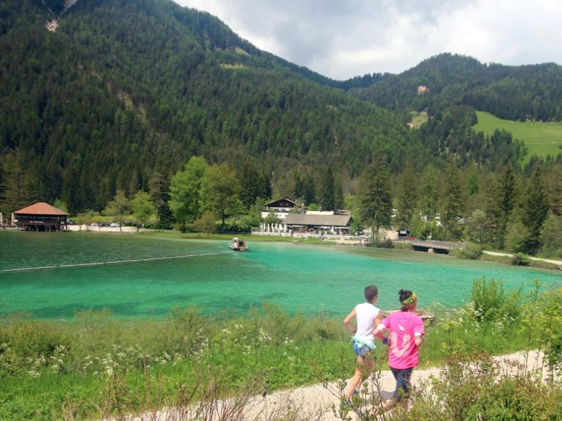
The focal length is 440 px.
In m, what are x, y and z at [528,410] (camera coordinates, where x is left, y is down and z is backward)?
(-2.44, 1.97, -3.95)

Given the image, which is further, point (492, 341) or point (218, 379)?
point (492, 341)

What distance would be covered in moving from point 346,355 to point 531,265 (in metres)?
50.1

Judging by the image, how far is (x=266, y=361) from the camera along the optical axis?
28.1ft

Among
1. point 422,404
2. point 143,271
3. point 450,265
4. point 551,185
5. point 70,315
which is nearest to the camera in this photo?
point 422,404

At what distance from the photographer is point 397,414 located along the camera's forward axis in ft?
13.0

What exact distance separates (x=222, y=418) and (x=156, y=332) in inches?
351

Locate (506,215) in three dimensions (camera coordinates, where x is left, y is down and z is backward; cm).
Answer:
(-3553, 94, -6652)

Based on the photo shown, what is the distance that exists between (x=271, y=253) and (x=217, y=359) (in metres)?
47.8

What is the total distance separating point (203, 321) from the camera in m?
12.5

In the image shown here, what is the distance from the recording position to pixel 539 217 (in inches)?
2426

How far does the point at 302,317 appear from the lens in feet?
44.3

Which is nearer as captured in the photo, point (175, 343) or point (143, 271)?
point (175, 343)

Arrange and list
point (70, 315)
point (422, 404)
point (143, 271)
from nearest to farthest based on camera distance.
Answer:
1. point (422, 404)
2. point (70, 315)
3. point (143, 271)

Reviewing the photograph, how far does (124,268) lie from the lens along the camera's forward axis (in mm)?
36560

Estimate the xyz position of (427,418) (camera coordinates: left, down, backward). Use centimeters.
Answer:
(-137, 195, -383)

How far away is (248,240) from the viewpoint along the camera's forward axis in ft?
264

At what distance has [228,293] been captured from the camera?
26.9 metres

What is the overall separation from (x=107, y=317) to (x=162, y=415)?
8.69 meters

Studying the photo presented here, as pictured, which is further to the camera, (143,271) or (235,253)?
(235,253)

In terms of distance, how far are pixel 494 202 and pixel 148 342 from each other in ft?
223

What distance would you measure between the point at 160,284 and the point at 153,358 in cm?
2050

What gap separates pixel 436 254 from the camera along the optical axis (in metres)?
62.0
